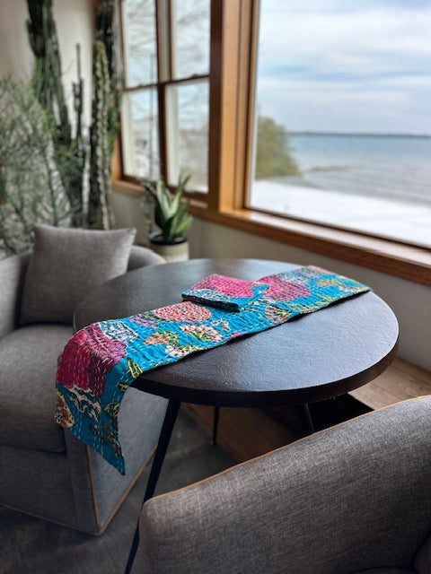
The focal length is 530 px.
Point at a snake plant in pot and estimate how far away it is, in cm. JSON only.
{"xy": [169, 219], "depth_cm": 246.5}
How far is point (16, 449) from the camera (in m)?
1.543
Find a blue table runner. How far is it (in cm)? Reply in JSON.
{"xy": [174, 341], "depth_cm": 126.1}
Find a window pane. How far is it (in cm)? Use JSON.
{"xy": [189, 133], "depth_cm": 298.9}
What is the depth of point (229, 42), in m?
2.310
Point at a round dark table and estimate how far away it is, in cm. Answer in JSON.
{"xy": [258, 356], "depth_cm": 123.7}
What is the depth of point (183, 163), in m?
3.095
